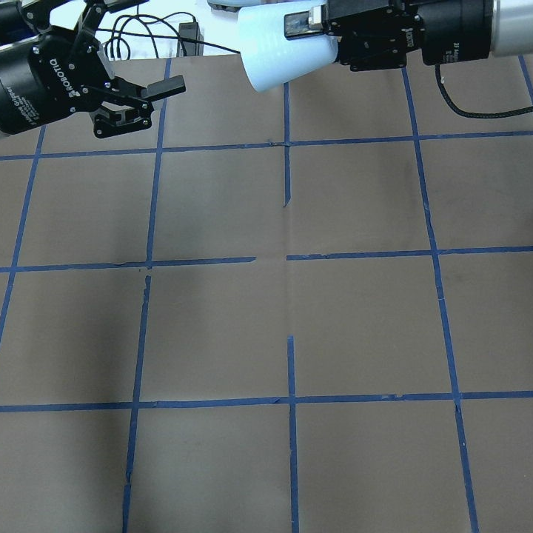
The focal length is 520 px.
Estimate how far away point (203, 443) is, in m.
0.768
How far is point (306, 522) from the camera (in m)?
0.715
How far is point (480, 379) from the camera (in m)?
0.783
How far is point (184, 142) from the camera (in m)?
0.995
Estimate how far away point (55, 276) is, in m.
0.898
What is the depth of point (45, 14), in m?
0.430
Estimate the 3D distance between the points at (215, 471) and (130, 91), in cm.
52.7
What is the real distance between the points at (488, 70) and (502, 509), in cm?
80.0
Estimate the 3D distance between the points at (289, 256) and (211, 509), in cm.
40.8
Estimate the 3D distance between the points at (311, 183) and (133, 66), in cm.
47.7
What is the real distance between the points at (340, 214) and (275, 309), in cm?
21.0
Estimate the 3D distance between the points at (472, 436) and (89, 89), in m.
0.671
